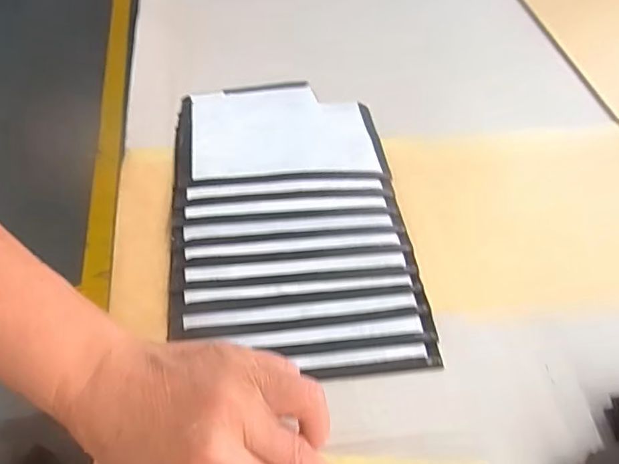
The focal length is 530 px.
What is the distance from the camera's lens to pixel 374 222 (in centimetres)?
40.1

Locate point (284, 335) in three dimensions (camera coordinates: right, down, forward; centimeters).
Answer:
(-1.6, 6.7, 33.9)

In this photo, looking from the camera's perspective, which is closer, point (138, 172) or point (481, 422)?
point (481, 422)

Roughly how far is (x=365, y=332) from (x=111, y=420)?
0.164 metres

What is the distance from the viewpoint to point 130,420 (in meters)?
0.248

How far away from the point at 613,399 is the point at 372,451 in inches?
5.96

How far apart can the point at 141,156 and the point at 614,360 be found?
0.375 m

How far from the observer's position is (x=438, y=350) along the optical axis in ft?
1.125

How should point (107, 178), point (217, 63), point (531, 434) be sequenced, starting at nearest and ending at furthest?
1. point (531, 434)
2. point (217, 63)
3. point (107, 178)

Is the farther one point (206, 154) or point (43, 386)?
point (206, 154)

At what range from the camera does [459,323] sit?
0.357 m

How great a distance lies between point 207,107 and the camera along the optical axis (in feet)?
1.586

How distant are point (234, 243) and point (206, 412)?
6.12 inches

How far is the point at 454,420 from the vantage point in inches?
12.42

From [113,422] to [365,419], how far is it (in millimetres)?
142

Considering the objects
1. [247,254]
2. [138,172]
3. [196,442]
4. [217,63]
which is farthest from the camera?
[217,63]

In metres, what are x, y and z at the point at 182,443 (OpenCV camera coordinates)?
(-0.057, 0.095, 0.237)

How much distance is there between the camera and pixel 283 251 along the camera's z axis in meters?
0.378

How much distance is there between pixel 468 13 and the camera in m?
0.701

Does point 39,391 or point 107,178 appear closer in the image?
point 39,391

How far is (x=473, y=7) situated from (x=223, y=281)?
21.59 inches

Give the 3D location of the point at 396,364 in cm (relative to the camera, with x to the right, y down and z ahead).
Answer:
(5.5, 8.4, 33.6)

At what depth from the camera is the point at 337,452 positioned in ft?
0.980
